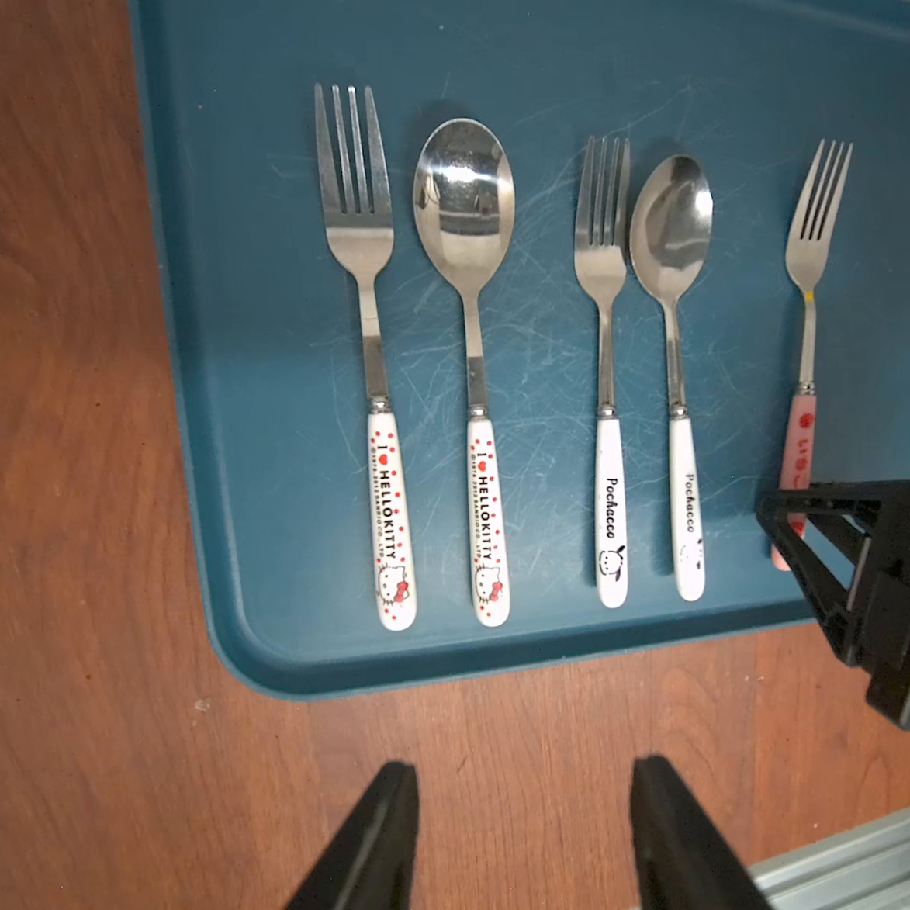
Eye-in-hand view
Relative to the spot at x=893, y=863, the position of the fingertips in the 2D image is higher.
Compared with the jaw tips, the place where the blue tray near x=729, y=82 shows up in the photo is higher.
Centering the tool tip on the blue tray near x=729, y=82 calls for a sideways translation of 82 mm to the right.
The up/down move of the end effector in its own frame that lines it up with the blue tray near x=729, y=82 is 125 mm up.
